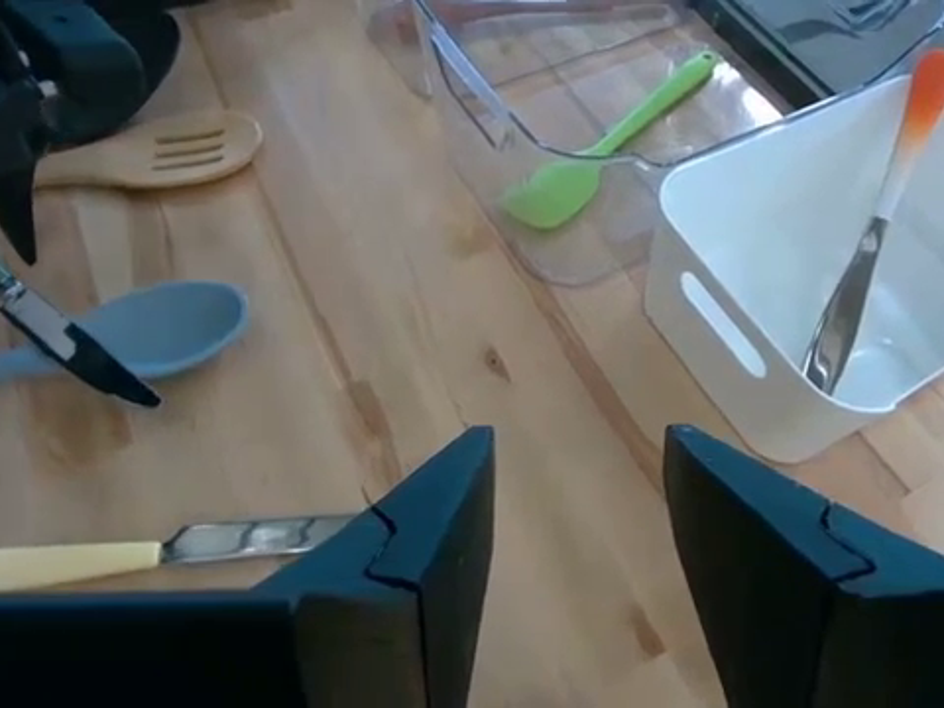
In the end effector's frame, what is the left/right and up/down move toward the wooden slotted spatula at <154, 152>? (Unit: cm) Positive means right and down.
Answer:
(-23.9, -3.2)
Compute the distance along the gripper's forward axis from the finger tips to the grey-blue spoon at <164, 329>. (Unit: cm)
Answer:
19.8
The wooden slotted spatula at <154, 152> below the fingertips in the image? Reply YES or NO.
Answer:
NO
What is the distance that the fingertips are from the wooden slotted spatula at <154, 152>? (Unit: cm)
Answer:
38.8
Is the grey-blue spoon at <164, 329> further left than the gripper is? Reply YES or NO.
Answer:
YES
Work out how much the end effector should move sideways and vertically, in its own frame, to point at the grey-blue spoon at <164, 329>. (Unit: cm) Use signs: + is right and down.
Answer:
(-19.0, 4.5)
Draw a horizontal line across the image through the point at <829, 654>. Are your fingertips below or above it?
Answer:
above
